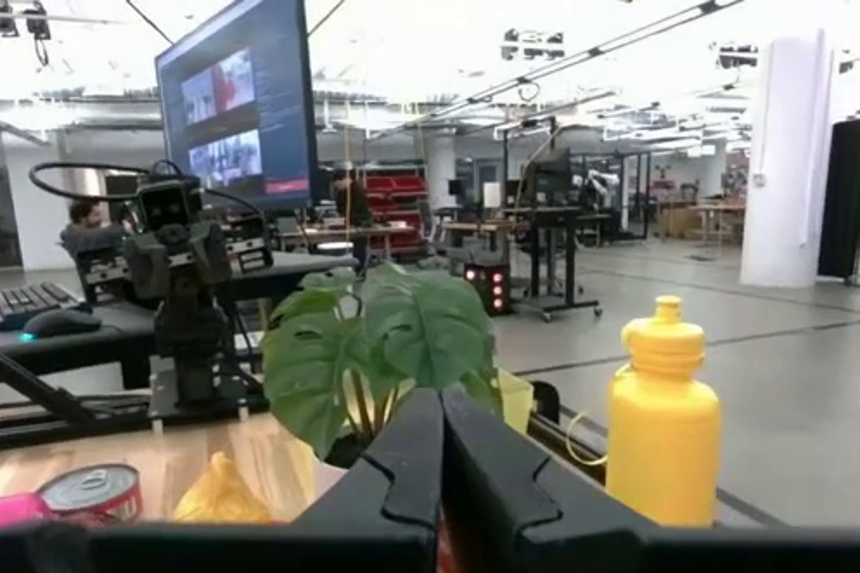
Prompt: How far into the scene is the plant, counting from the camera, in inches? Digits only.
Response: 13.6

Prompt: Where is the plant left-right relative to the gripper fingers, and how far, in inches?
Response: left by 0.4

